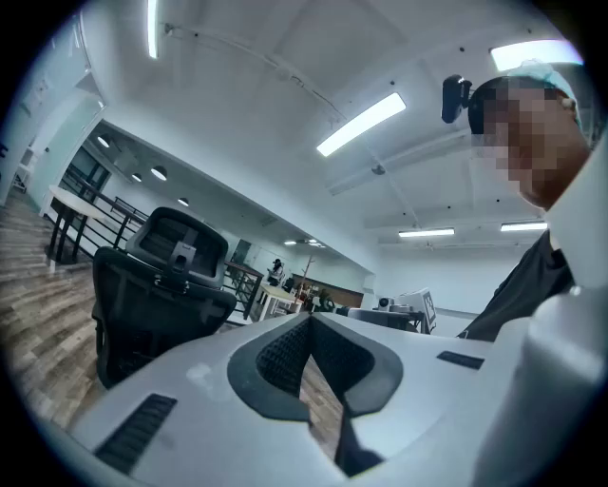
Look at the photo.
the point at (293, 136) depth value (m) = 2.45
range the point at (350, 166) to the point at (318, 223) (m) = 1.40
closest to lens, the point at (350, 166) or the point at (277, 272) = point at (350, 166)
